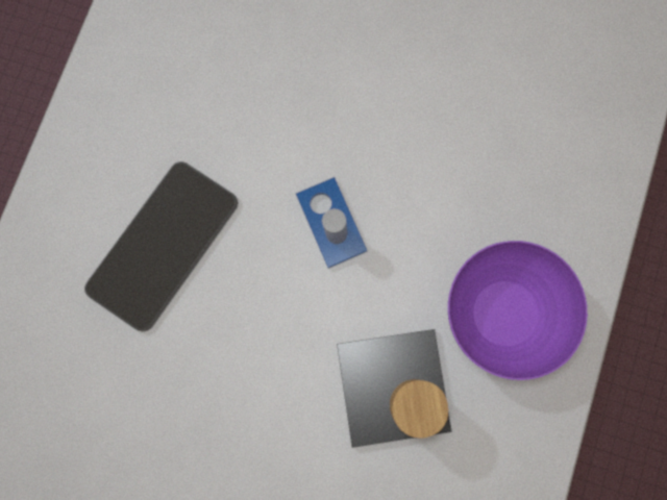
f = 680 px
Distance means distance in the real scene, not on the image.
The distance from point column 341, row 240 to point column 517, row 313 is 172 mm.
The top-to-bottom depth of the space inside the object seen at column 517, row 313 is 48 mm.
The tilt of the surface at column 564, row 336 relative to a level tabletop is 61 deg.
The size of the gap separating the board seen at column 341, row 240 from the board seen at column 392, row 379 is 69 mm.
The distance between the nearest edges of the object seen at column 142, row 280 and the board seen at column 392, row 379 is 147 mm.
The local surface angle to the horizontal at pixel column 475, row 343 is 49 deg.
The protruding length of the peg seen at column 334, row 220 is 56 mm.
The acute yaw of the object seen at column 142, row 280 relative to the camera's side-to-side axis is 56 deg.
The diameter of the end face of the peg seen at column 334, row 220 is 20 mm.
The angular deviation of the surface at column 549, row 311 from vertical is 44 deg.
